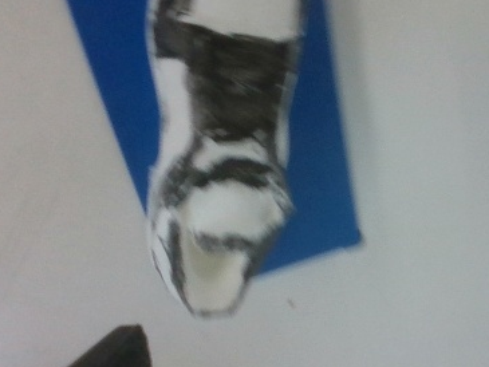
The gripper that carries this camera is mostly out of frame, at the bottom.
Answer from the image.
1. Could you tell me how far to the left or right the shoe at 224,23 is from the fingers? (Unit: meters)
0.038 m left
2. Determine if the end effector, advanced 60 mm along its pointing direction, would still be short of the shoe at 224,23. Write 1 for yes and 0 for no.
1
